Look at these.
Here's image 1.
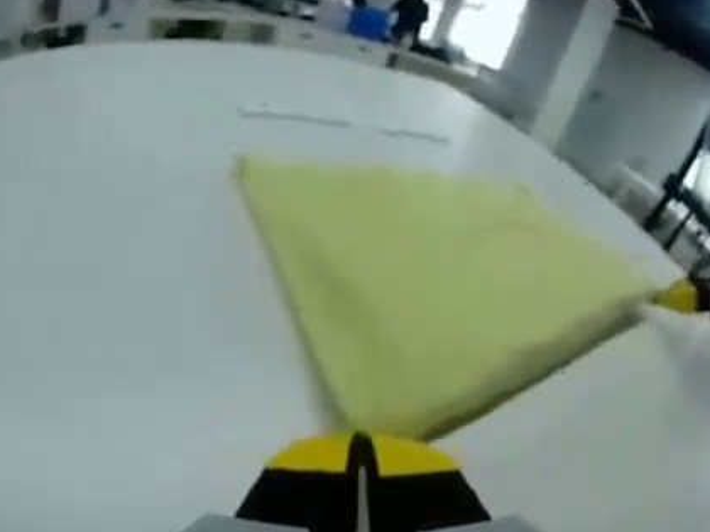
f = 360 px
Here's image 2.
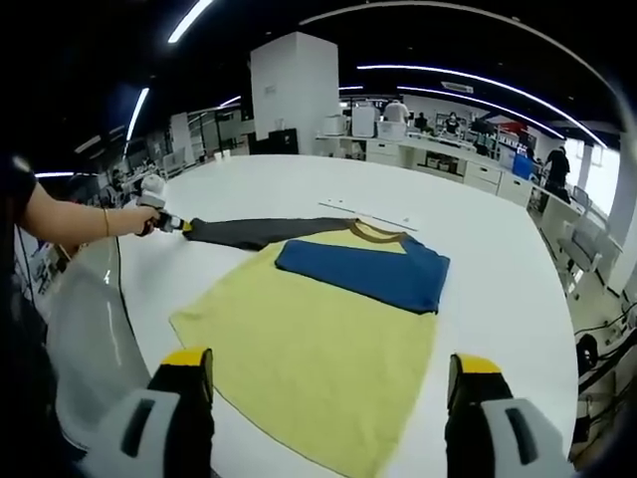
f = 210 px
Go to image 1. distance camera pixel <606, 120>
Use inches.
139.3

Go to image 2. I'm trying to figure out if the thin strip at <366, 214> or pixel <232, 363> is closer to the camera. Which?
pixel <232, 363>

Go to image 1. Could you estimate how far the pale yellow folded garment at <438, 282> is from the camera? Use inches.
8.5

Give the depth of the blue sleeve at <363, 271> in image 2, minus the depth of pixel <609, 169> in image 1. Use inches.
-128.0

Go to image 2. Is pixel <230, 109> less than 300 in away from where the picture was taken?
yes

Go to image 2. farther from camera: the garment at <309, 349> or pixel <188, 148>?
pixel <188, 148>

